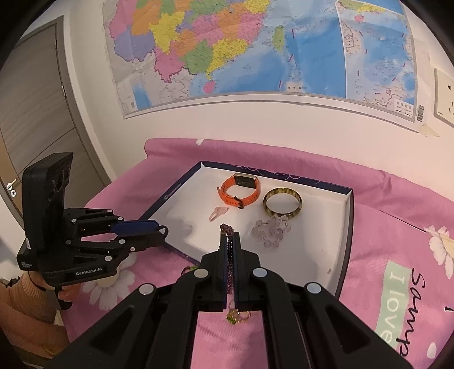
- Would the pink cloth at (372, 231) mostly fit inside a crop of the image's right half?
= yes
- Should the camera pan left to bring the pink cloth at (372, 231) to the centre of the shot?
= no
